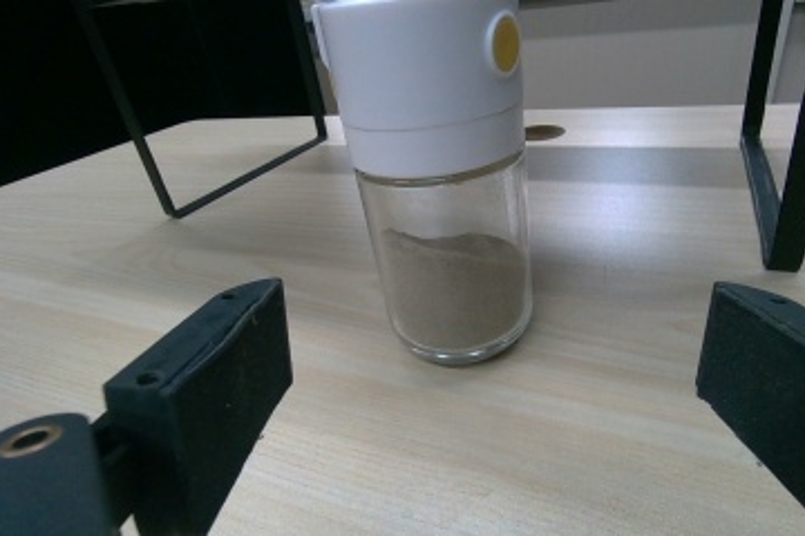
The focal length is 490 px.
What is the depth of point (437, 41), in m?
0.16
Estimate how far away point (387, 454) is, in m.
0.20
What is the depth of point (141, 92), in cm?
123.9
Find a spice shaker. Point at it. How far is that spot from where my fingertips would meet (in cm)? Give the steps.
Where the fingertips would meet: pixel (485, 305), depth ≈ 11.2 cm
Spice shaker: pixel (419, 54), depth ≈ 16.0 cm
Forward = object depth - fingertip depth = 16.0 - 11.2 = 4.8 cm
Right of the fingertips ≈ -1.8 cm
Down from the fingertips ≈ -7.9 cm
Total distance = sqrt(forward^2 + right^2 + down^2) = sqrt(4.8^2 + (-1.8)^2 + (-7.9)^2) = 9.4 cm
